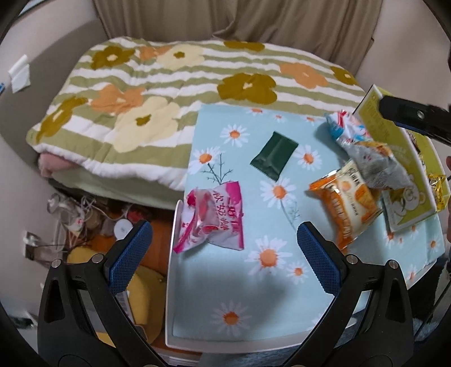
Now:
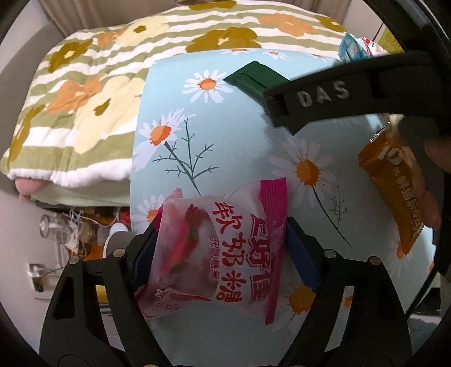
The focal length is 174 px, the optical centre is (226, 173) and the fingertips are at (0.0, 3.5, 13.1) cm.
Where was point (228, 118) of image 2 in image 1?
[242, 157]
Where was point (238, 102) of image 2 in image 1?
[250, 149]
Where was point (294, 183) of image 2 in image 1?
[270, 195]
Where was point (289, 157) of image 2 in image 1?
[270, 183]
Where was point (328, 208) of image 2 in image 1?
[287, 212]
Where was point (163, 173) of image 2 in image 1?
[205, 179]
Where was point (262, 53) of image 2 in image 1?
[270, 116]
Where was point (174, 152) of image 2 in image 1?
[212, 169]
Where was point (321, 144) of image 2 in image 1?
[290, 178]
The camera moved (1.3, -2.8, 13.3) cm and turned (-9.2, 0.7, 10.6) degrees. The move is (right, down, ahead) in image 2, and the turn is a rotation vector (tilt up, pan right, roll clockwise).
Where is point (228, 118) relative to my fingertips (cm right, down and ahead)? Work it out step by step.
In image 1: (242, 157)
Lens distortion: small
With the camera's turn undone = (242, 157) rotated by (9.2, -0.7, -10.6) degrees = (234, 126)
Parallax in y = 126 - 118 = 8 px, too small to triangulate
Depth by eye: about 15.0 cm
Right of the camera = (x - centre x) * depth / focal length = (228 - 226) * 15.0 / 174 = 0.2 cm
Down from the camera = (y - centre y) * depth / focal length = (118 - 173) * 15.0 / 174 = -4.7 cm
Offset = (right, down, depth) - fingertips = (0.2, -4.7, 15.0) - (0.0, 3.5, 13.1) = (0.2, -8.2, 1.9) cm
Between the fingers? no
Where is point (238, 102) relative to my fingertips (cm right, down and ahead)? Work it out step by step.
In image 1: (250, 149)
Lens distortion: too large to triangulate
Depth by eye: about 15.6 cm
Right of the camera: about 1.2 cm
Down from the camera: about -6.7 cm
Offset = (right, down, depth) - fingertips = (1.2, -6.7, 15.6) - (0.0, 3.5, 13.1) = (1.2, -10.2, 2.5) cm
Between the fingers? no
